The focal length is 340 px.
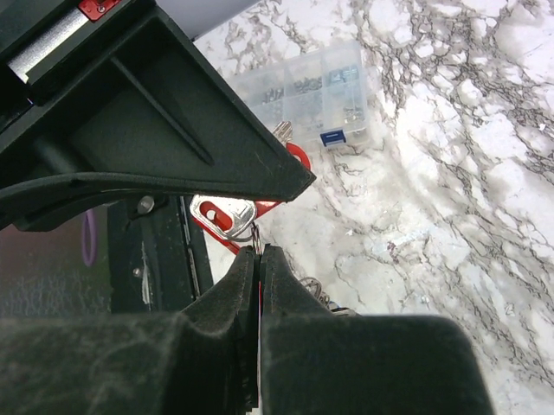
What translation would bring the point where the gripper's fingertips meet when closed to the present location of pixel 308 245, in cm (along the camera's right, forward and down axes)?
(3.9, 24.0, 2.2)

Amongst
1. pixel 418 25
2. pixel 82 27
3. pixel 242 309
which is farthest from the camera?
pixel 418 25

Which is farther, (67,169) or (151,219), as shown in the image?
(151,219)

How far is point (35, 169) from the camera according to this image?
12.2 centimetres

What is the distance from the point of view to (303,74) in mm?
448

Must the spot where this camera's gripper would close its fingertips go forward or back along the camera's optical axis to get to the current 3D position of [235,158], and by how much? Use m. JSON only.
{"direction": "back", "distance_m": 0.025}

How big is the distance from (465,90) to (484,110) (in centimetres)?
3.6

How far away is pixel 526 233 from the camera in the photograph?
12.29 inches

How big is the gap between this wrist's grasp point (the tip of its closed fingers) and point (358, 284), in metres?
0.227

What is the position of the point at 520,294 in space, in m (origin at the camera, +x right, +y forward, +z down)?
(0.212, 0.295, 0.074)

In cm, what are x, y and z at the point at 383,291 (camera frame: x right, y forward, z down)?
(10.4, 33.9, 8.2)

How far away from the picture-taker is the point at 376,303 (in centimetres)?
33.7

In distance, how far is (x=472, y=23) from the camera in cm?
42.5

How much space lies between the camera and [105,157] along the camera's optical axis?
0.123 meters

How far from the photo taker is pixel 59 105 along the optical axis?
110mm

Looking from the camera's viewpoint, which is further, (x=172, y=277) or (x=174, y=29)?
(x=172, y=277)

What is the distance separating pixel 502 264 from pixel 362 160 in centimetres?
18.2

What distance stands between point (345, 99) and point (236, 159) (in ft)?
1.030

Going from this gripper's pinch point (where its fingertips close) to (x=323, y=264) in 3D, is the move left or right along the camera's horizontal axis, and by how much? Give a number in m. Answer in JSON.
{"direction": "right", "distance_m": 0.054}

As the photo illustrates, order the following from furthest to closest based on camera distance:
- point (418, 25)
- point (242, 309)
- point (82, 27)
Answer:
1. point (418, 25)
2. point (82, 27)
3. point (242, 309)

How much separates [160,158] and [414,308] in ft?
0.940

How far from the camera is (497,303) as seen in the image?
29.9 centimetres

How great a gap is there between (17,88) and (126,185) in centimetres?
4.6

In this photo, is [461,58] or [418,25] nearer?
[461,58]

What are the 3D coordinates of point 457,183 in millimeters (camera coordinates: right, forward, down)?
(187, 354, -28)

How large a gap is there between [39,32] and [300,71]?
1.270ft

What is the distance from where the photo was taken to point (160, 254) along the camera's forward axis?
1.521ft
